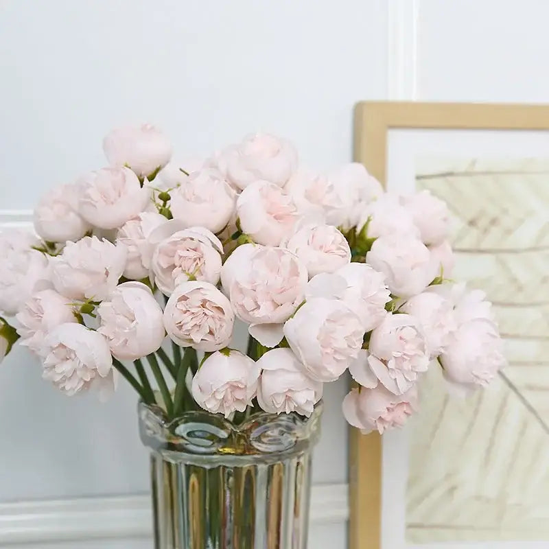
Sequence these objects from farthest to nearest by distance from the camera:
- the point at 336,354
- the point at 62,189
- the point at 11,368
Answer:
the point at 11,368, the point at 62,189, the point at 336,354

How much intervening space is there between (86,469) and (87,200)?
0.41 metres

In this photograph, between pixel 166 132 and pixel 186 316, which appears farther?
pixel 166 132

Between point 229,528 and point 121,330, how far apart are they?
0.76 feet

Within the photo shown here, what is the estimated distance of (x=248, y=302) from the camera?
1.70ft

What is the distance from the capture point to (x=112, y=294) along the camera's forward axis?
55 centimetres

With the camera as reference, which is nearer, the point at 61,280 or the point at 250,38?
the point at 61,280

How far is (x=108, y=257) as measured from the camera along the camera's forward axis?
0.56 meters

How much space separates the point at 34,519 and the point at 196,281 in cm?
47

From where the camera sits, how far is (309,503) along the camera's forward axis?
0.71 metres

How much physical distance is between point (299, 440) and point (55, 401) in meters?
0.35

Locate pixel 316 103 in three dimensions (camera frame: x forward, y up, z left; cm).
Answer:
(85, 22, -5)

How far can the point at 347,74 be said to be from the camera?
85 centimetres

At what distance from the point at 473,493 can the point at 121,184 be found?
608 mm

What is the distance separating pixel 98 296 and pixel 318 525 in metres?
0.47

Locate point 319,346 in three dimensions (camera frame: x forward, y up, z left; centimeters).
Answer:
(50, -5, -3)

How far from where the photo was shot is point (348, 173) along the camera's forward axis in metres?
0.69

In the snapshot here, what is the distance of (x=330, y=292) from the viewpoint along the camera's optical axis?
21.0 inches

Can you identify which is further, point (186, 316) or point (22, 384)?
point (22, 384)

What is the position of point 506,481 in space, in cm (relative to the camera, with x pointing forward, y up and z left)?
(87, -27, -30)

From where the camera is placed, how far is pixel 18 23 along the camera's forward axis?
2.62 feet

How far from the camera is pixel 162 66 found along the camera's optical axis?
82cm

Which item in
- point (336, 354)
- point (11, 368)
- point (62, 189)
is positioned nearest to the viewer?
point (336, 354)
